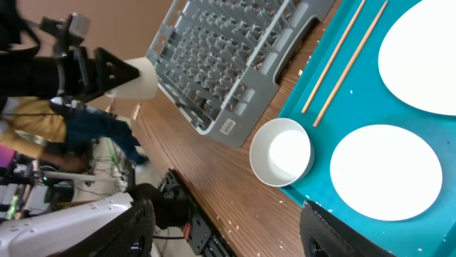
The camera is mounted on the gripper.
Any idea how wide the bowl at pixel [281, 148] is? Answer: 0.115 m, roughly.
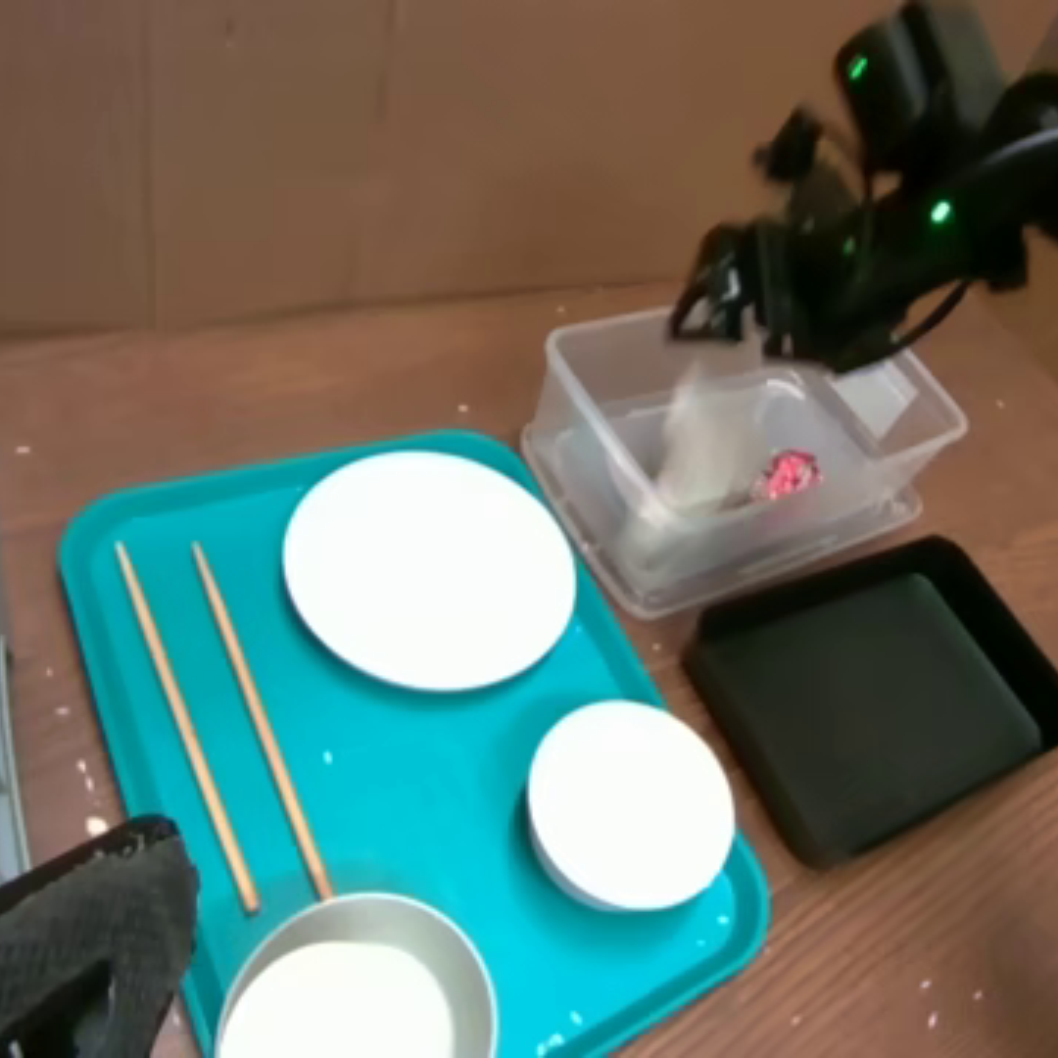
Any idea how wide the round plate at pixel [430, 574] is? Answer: 0.184 m, roughly.
